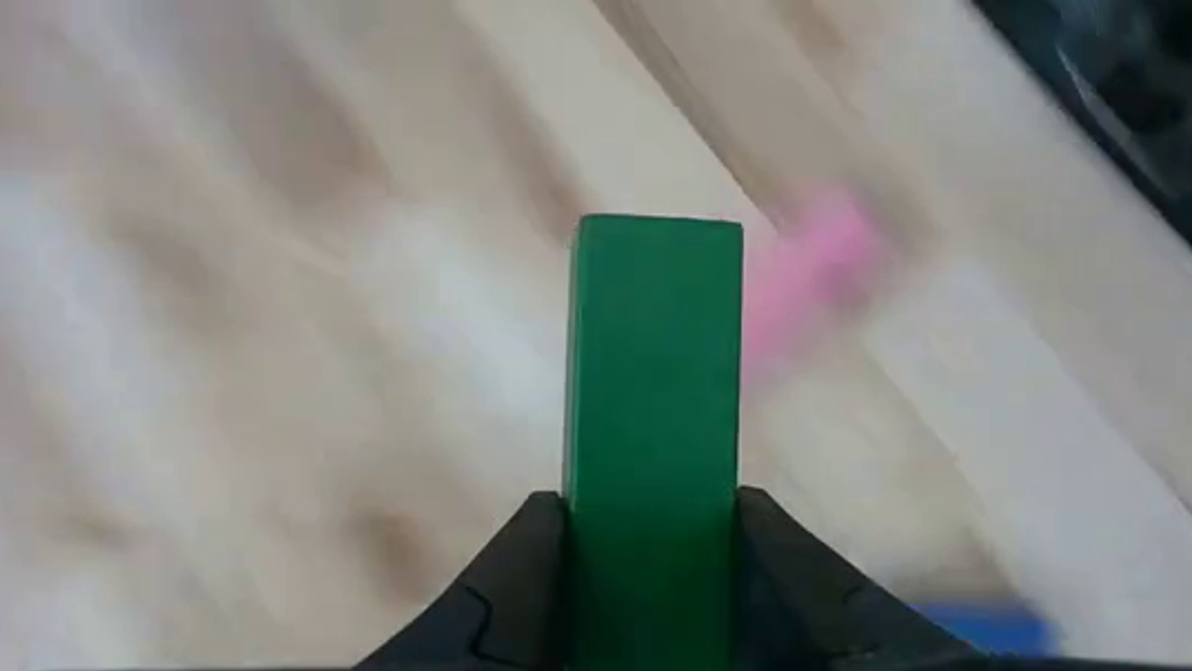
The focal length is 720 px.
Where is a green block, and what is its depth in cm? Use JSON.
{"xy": [655, 303], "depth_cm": 9.8}
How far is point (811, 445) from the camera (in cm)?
22.0
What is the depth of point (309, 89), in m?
0.254
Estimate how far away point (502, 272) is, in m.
0.237
